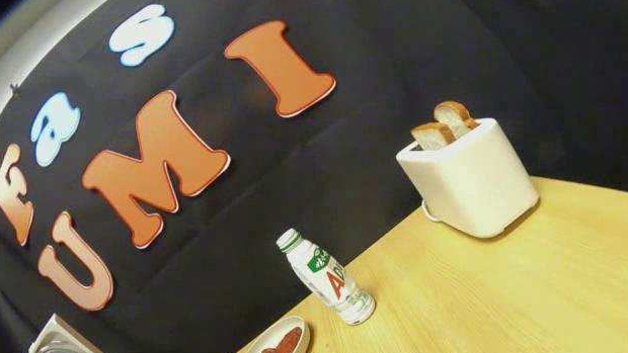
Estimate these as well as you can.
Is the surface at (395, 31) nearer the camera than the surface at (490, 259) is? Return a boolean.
False
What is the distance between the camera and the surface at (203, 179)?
77.5 cm.
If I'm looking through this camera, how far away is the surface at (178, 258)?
79.1 cm.
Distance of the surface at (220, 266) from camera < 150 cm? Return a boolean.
True
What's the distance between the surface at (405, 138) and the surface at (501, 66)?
37.2 cm.
